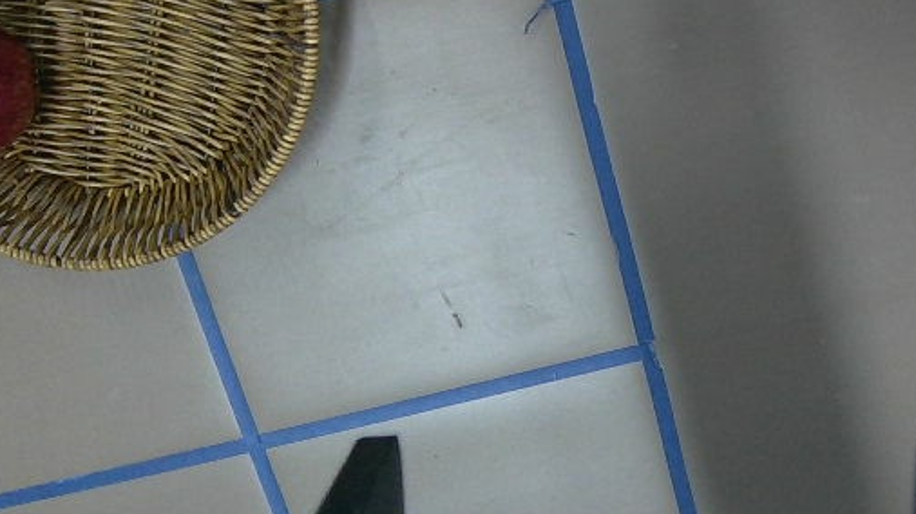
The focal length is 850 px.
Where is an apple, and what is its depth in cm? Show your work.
Position in the image: (9, 58)
Edges: (11, 37), (11, 142)
Span in the image = 142 - 37 = 105 px
True span ~ 5.1 cm
Depth = focal length * true span / span in the image = 850 * 5.1 / 105 = 41.3 cm
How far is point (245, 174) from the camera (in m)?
0.419
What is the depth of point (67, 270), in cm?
46.0
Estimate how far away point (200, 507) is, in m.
0.496
